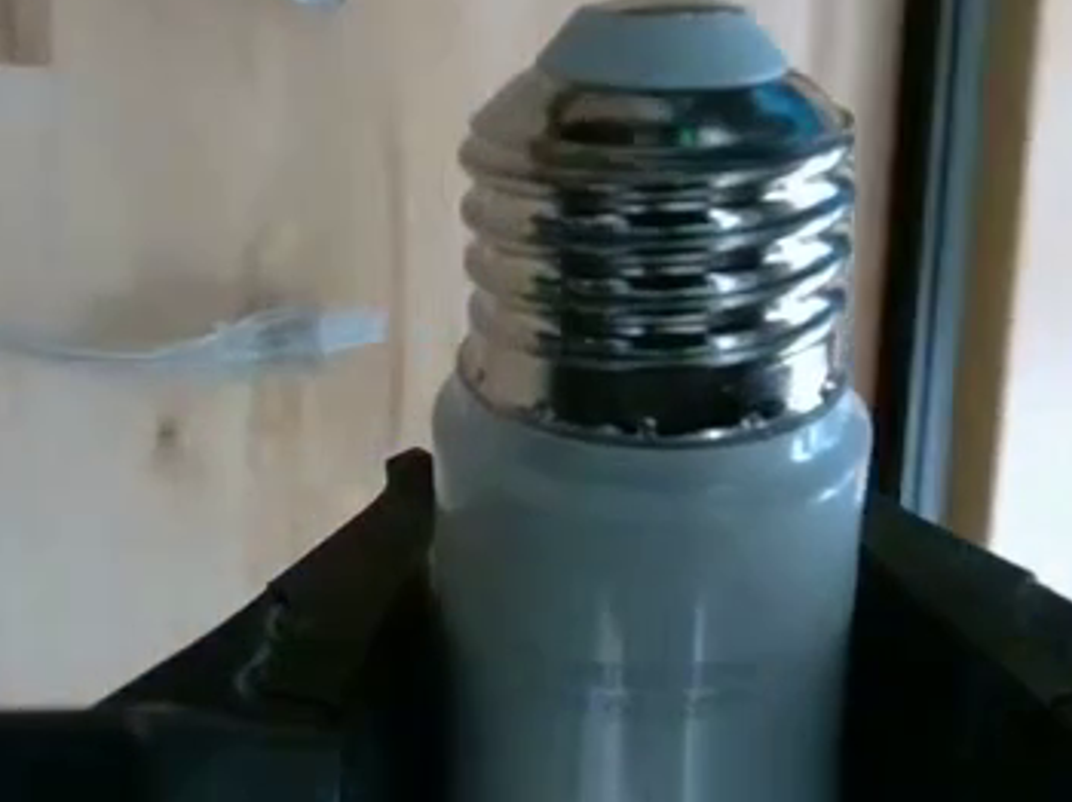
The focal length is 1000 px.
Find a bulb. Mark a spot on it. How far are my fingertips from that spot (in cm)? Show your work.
Where the fingertips would meet: pixel (624, 506), depth ≈ 10.9 cm
Bulb: pixel (650, 417), depth ≈ 7.1 cm
Forward = object depth − fingertip depth = 7.1 − 10.9 = -3.8 cm
Right of the fingertips ≈ -0.2 cm
Down from the fingertips ≈ -1.3 cm
Distance = √(forward² + right² + down²) = √((-3.8)² + (-0.2)² + (-1.3)²) = 4.0 cm
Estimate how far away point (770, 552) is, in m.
0.07
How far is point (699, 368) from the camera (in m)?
0.07
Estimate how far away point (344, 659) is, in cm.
6.5
